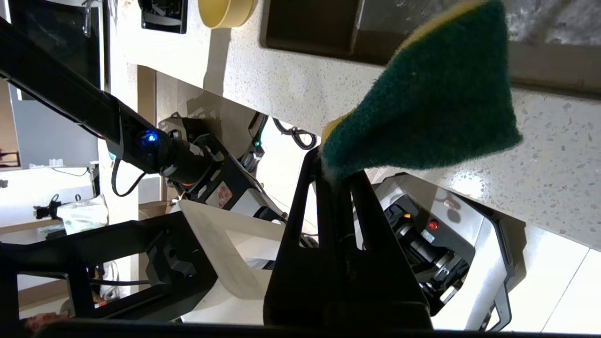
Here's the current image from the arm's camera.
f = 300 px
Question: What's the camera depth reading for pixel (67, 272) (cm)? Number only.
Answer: 25.9

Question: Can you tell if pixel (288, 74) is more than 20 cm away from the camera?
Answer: Yes.

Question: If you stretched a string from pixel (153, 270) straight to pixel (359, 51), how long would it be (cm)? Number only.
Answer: 52.2

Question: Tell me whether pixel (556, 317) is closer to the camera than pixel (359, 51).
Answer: No.

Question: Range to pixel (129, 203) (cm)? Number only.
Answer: 135.2

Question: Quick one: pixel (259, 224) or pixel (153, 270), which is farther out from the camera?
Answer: pixel (259, 224)

